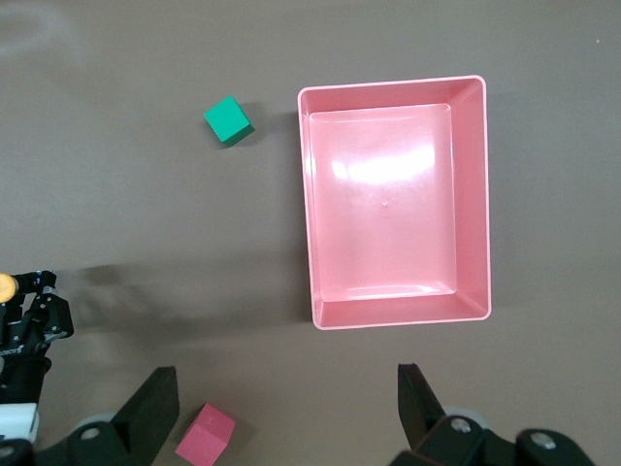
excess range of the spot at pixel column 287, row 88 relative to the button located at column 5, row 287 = 133 mm
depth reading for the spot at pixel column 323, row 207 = 587 mm
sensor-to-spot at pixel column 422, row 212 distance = 583 mm
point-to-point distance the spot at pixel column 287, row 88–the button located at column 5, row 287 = 448 mm
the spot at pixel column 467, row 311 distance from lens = 531 mm
